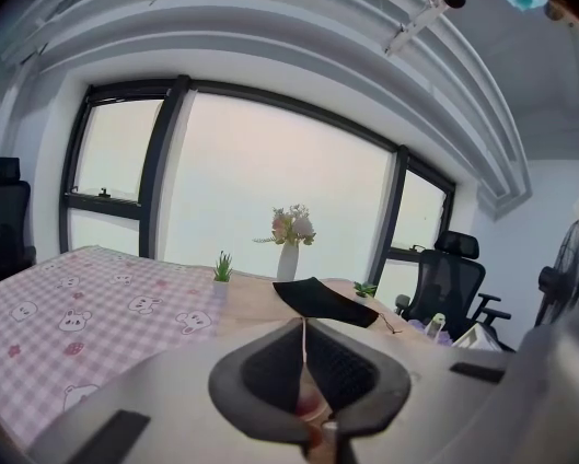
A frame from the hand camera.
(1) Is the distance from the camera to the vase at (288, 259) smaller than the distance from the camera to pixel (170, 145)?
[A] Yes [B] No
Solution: [A]
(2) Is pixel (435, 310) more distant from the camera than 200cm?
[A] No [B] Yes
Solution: [A]
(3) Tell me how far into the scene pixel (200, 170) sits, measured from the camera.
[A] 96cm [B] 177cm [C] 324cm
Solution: [A]
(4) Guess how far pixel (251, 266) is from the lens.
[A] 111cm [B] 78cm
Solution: [A]
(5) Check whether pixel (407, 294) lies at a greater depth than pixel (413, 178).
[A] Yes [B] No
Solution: [A]
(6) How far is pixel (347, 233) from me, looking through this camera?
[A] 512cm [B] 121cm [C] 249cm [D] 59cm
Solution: [B]
